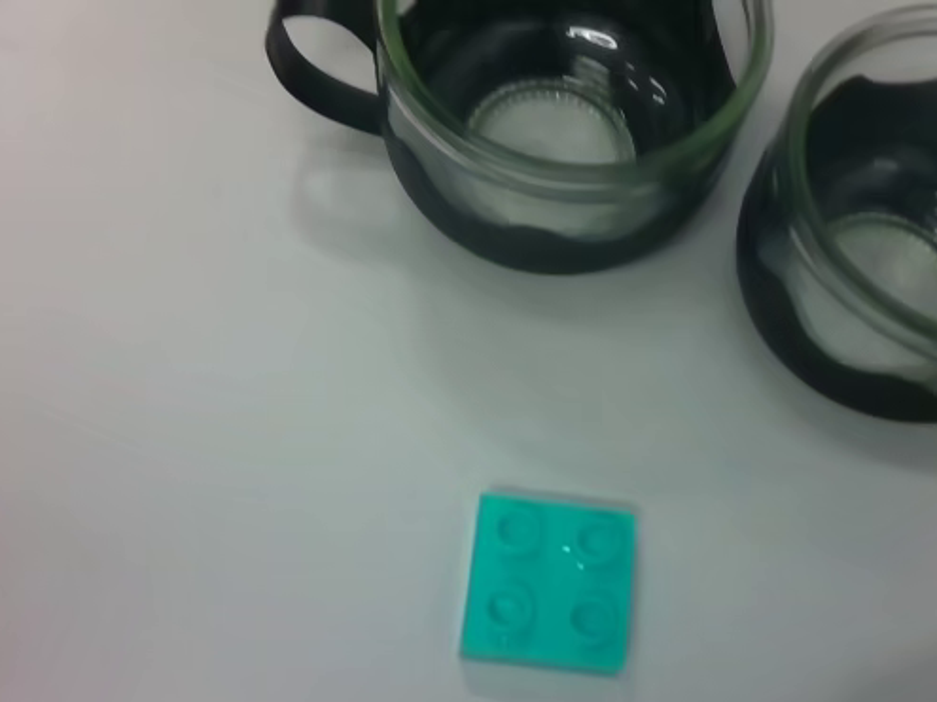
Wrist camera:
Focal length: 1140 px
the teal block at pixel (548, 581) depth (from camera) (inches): 8.8
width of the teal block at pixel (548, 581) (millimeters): 33
